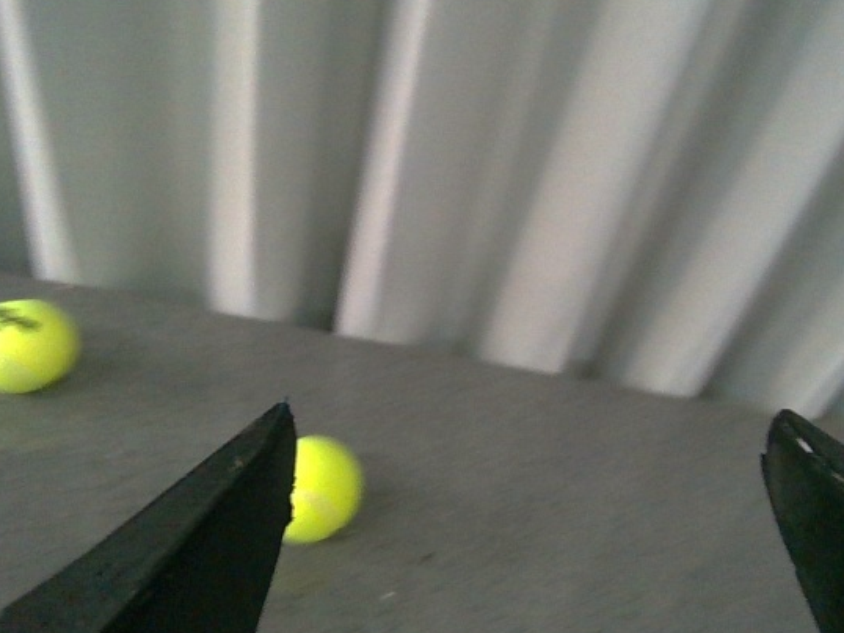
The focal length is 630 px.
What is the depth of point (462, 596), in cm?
42.9
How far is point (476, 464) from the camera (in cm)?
53.4
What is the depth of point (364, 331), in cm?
62.0
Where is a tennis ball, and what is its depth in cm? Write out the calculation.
Position in the image: (21, 340)
Endpoints: (23, 300), (23, 392)
Apparent size = 392 - 300 = 92 px
Real size ≈ 6.8 cm
Distance from the camera = focal length × real size / apparent size = 630 × 6.8 / 92 = 46.6 cm
